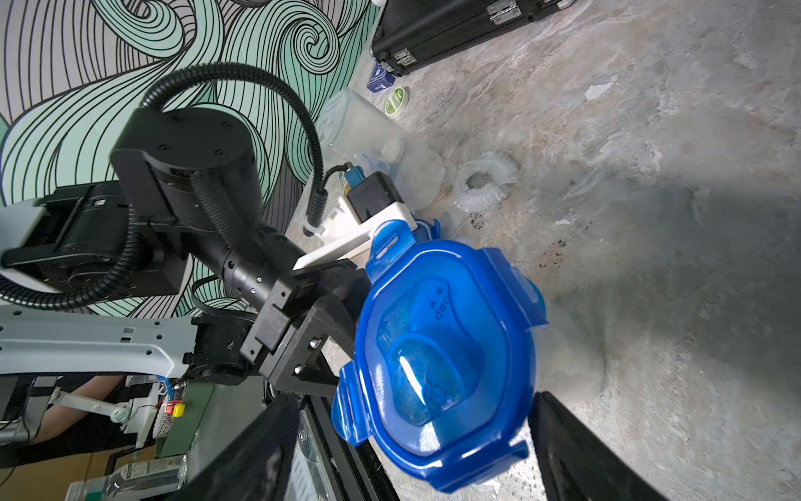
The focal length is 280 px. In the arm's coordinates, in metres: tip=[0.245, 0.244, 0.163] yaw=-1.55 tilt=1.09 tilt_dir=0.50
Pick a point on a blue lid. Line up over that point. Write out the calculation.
Blue lid: pixel (435, 390)
Spot straight below the gripper: (409, 408)
Error right in the image ≈ 0.010 m
Error up in the image ≈ 0.005 m
Image right, in the arm's axes = (cos(yaw), sin(yaw)) = (cos(-1.55), sin(-1.55)) = (0.021, -1.000)
Image up, in the arm's axes = (-sin(yaw), cos(yaw)) = (1.000, 0.021)
Move = error right · image right + error up · image up = 0.010 · (0.021, -1.000) + 0.005 · (1.000, 0.021) = (0.005, -0.010) m
Goal = tip + move = (0.245, 0.244) + (0.005, -0.010) = (0.250, 0.234) m
Distance to move = √(0.005² + (-0.010)²) = 0.011 m
Already lined up (within 0.02 m)? 0.011 < 0.02, so yes
